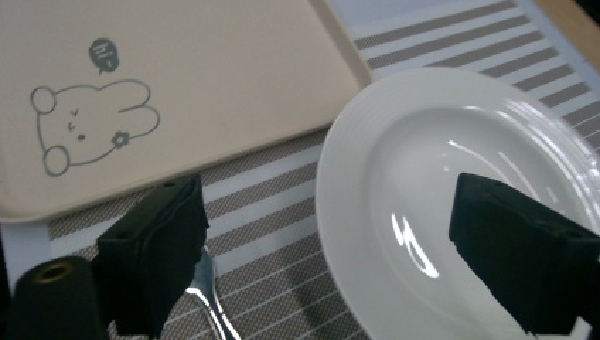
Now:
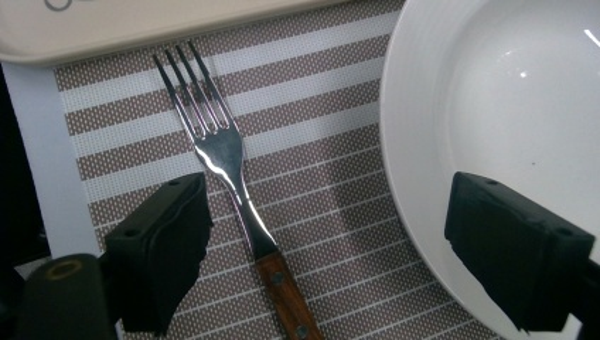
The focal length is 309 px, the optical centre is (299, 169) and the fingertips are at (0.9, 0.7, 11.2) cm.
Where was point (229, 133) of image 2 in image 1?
[201, 256]
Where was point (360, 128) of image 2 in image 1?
[309, 235]
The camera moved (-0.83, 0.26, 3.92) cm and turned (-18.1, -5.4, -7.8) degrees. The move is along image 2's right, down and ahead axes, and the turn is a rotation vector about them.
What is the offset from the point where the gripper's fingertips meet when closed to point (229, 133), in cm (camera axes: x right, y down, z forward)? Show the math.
Match in image 1: (201, 256)
Lens distortion: small
With the camera's turn undone = (201, 256) rotated by (18.1, 5.4, 7.8) degrees = (231, 144)
Disparity in y = 144 - 133 = 11 px
Pixels from centre = 144 - 169 = -25 px
Depth = (focal length * move down - pixels from centre * move ahead) / disparity = (309 * 0.26 - (-25) * 3.92) / 11 = (80.34 - (-98)) / 11 = 178.34 / 11 = 16.2 cm
Right of the camera = (x - centre x) * depth / focal length = (229 - 299) * 16.2 / 309 = -3.7 cm
Down from the camera = (y - centre y) * depth / focal length = (133 - 169) * 16.2 / 309 = -1.9 cm
From the fingertips = (right, down, depth) - fingertips = (-3.7, -1.9, 16.2) - (0.9, 0.7, 11.2) = (-4.6, -2.6, 5.0) cm
If I closed now, would that point be between the fingertips? no
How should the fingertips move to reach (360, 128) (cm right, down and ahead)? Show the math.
Match in image 1: (309, 235)
Lens distortion: small
With the camera's turn undone = (309, 235) rotated by (18.1, 5.4, 7.8) degrees = (336, 139)
Disparity in x = 336 - 360 = -24 px
Pixels from centre = 336 - 299 = 37 px
Depth = (focal length * move right - pixels from centre * move ahead) / disparity = (309 * (-0.83) - 37 * 3.92) / (-24) = (-256.47 - 145.04) / (-24) = -401.51 / (-24) = 16.7 cm
Right of the camera = (x - centre x) * depth / focal length = (360 - 299) * 16.7 / 309 = 3.3 cm
Down from the camera = (y - centre y) * depth / focal length = (128 - 169) * 16.7 / 309 = -2.2 cm
From the fingertips = (right, down, depth) - fingertips = (3.3, -2.2, 16.7) - (0.9, 0.7, 11.2) = (2.4, -2.9, 5.5) cm
If I closed now, would that point be between the fingertips? no
